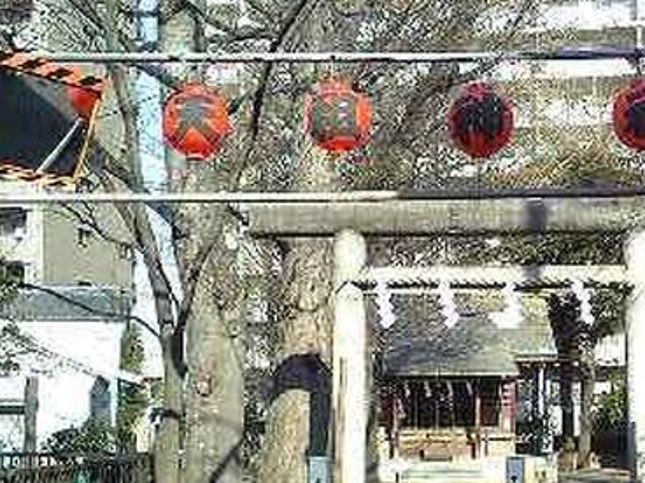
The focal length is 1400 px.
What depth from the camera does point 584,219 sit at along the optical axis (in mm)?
14876

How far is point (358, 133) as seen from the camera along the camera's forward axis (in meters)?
8.83

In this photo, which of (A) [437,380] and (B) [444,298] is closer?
(B) [444,298]

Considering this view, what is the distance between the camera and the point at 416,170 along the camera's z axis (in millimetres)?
19872

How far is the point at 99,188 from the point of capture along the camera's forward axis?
40.3ft

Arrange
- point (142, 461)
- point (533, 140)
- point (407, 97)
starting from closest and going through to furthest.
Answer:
point (142, 461) < point (407, 97) < point (533, 140)

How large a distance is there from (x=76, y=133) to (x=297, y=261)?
10.3 metres

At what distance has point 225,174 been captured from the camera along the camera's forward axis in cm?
1250

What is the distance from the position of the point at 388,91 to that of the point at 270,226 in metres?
3.96

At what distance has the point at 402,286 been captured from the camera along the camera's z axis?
16015mm

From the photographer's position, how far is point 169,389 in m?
10.6

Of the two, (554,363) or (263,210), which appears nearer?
(263,210)

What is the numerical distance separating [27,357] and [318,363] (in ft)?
38.9

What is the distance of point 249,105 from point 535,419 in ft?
121

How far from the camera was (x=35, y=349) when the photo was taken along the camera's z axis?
2605 cm

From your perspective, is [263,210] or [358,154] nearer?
[263,210]

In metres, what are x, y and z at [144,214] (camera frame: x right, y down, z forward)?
(-1.35, -0.20, 10.78)

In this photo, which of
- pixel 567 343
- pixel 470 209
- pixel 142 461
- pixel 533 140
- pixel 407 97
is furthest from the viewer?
pixel 567 343

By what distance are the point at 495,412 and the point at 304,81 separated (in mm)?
29600

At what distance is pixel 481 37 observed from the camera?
17978 mm

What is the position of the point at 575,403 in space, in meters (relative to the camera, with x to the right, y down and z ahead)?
(8.33, 5.33, 45.68)

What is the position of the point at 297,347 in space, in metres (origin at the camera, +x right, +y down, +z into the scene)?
(-0.32, 1.32, 17.46)

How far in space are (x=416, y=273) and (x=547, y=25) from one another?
6257 mm
